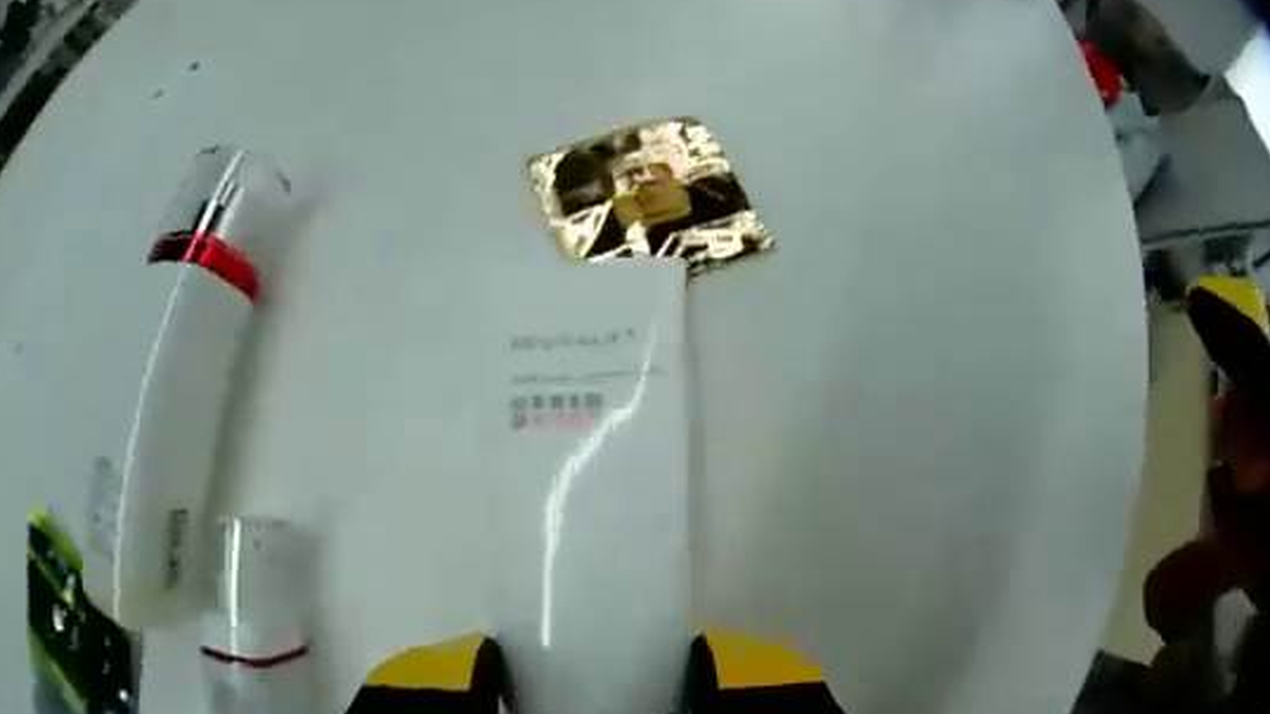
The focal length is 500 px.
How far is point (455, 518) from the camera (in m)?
0.134
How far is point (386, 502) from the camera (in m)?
0.136
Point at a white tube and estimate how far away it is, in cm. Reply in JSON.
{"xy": [590, 452], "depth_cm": 11.1}
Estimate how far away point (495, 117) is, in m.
0.164
